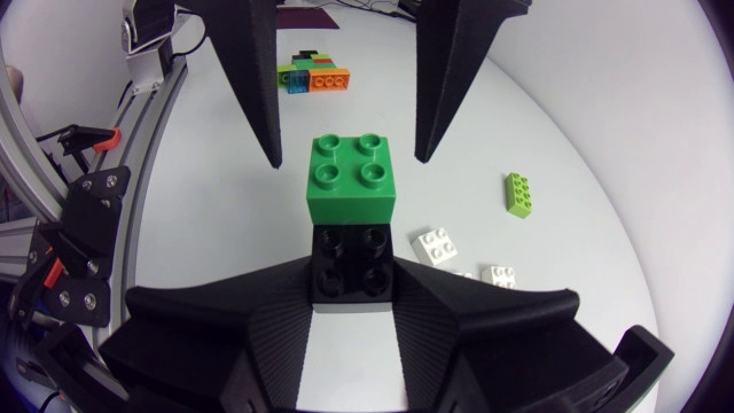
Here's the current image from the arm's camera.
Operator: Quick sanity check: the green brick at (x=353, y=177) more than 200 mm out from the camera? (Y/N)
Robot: N
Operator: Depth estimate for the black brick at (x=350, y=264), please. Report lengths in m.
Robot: roughly 0.09 m
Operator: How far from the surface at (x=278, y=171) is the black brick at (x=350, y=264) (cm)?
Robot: roughly 20 cm
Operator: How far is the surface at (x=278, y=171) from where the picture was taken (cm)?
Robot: roughly 27 cm
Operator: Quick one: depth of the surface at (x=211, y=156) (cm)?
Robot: roughly 27 cm
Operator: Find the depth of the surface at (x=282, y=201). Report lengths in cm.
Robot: roughly 25 cm
